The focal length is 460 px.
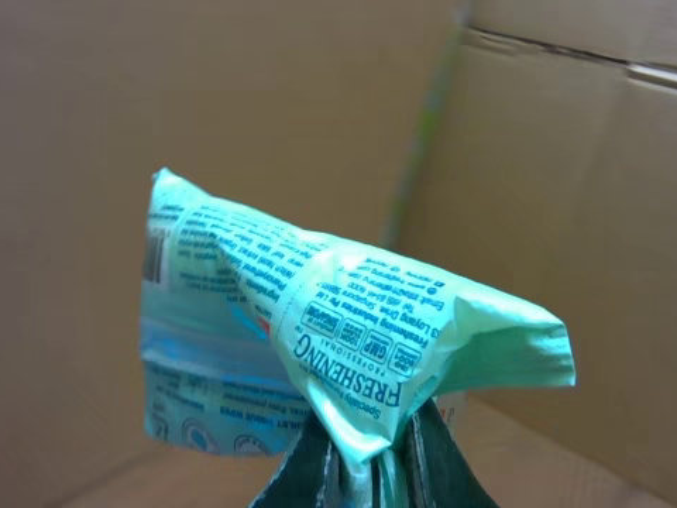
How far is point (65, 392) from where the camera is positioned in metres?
0.314

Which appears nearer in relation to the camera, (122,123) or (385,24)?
(122,123)

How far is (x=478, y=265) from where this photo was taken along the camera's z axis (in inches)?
22.12

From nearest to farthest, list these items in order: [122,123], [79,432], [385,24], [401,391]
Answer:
[401,391] → [122,123] → [79,432] → [385,24]

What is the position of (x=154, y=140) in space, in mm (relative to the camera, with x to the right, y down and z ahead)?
(-117, -73, 301)

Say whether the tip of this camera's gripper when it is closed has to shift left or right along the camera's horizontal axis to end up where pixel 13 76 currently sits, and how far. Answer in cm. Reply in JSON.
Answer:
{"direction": "left", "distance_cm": 16.4}

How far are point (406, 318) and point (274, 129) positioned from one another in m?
0.325

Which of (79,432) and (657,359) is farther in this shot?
(657,359)

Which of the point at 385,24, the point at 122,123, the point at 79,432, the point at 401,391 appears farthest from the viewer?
the point at 385,24

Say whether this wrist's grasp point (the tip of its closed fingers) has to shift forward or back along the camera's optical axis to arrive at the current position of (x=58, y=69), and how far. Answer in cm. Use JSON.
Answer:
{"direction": "forward", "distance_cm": 15.1}

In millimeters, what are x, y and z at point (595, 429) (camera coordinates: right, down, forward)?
(304, 207, 515)

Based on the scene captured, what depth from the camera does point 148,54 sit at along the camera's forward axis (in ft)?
0.912

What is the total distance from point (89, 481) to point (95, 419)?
0.054m

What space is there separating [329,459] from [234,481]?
364 mm

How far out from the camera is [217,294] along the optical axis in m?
0.102

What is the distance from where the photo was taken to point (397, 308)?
81 millimetres

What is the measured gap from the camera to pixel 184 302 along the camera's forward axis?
10.6cm

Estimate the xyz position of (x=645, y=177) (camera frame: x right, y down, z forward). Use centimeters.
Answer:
(32.8, -8.2, 46.1)

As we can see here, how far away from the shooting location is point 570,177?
0.497 m

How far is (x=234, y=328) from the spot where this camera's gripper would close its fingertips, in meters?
0.036

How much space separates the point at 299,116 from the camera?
0.395 m

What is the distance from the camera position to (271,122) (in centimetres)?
37.3

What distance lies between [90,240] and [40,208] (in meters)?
0.036

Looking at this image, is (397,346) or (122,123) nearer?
(397,346)

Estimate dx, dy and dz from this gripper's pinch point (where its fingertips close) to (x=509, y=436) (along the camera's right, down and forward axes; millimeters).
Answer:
(190, 176, 416)

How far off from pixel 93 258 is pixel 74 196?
0.140 ft

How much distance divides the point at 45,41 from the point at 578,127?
483 mm
